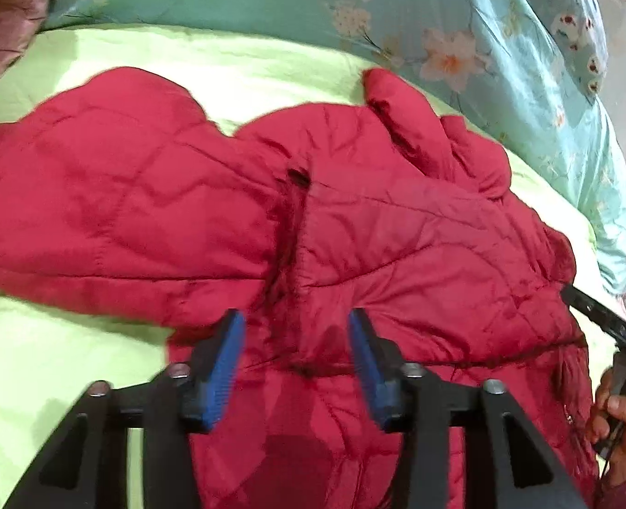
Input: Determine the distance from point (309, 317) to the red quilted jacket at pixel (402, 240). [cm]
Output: 7.2 centimetres
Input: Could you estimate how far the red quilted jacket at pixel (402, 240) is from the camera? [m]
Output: Its depth is about 0.162 metres.
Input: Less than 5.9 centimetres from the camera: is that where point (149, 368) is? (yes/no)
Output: no
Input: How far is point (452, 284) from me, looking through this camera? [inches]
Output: Approximately 6.5 inches.
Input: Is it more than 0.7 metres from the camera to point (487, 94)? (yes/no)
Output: no
